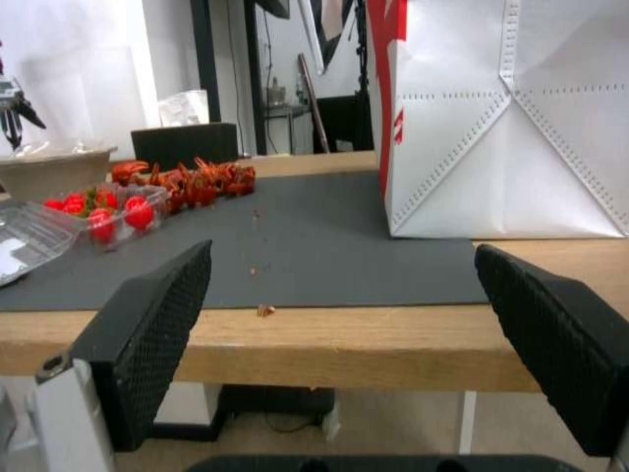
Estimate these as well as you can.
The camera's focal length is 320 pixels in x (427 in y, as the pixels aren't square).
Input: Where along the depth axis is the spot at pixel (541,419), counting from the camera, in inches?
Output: Its depth is about 43.2 in.
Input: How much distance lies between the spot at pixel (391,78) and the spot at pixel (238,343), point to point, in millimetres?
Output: Roughly 214 mm in a straight line.
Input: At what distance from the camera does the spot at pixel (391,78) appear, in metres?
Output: It's roughly 0.280 m from the lens.
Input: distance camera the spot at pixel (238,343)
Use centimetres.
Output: About 17.7 cm.
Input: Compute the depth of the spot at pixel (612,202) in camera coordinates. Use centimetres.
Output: Roughly 25.6 cm.
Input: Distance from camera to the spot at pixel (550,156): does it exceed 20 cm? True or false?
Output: true
